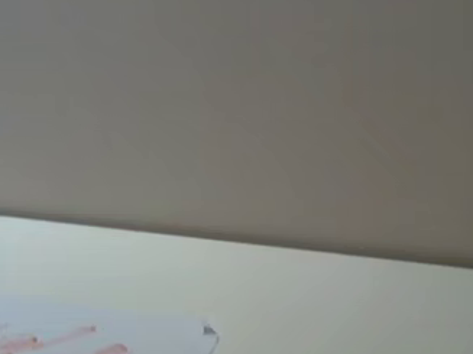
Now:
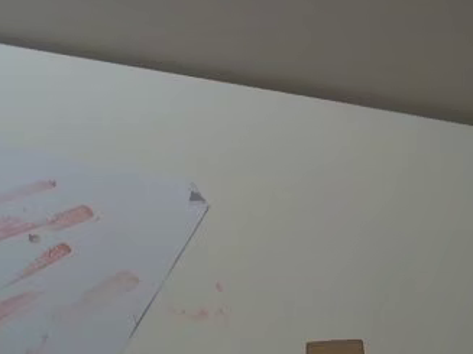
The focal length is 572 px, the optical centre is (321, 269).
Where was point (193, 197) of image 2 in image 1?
[205, 330]
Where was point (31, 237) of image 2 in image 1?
out of view
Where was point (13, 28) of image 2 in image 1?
[55, 210]
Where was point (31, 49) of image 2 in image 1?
[68, 225]
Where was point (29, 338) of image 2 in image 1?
out of view
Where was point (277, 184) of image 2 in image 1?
[272, 317]
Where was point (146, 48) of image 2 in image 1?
[162, 219]
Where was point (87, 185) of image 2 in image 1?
[121, 327]
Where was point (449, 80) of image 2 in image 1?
[401, 228]
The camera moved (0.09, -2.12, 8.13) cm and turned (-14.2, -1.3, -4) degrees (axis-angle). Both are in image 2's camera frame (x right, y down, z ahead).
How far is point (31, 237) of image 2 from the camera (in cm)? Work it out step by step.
Same point in image 1: out of view, so can't triangulate
Depth by eye ≈ 29.3 cm
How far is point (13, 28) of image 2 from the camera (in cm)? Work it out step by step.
Same point in image 1: (55, 210)
Lens distortion: small
Without the rotation = (55, 210) rotated by (14.2, 1.3, 4) degrees = (65, 42)
Parallax in x = 65 - 13 = 52 px
Pixels from centre = 65 - 321 = -256 px
Depth = (focal length · move right - pixels from centre · move ahead) / parallax = (572 · 0.09 - (-256) · 8.13) / 52 = (51.48 - (-2081.28)) / 52 = 2132.76 / 52 = 41.0 cm
